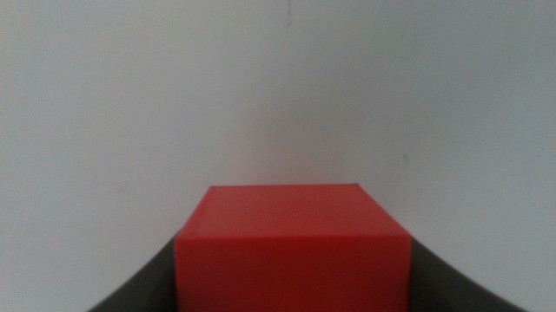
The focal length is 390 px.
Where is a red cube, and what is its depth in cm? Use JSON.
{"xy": [290, 248], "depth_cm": 9.1}
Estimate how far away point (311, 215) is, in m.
0.113
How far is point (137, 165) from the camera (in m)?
0.157
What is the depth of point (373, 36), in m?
0.152
